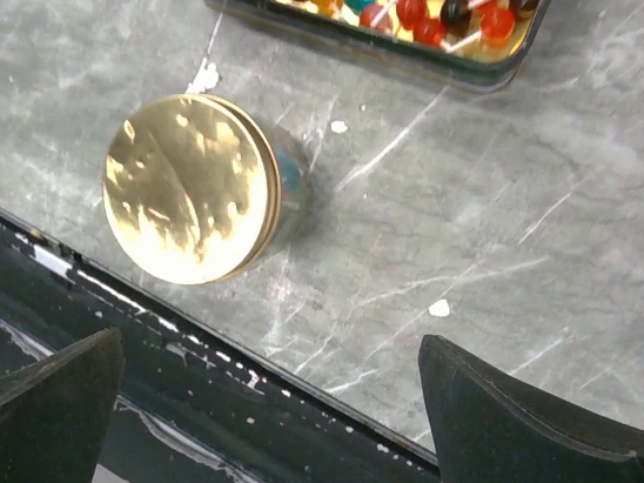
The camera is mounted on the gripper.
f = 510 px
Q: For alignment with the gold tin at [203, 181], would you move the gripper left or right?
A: left
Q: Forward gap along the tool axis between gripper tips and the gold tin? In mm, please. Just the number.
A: 91
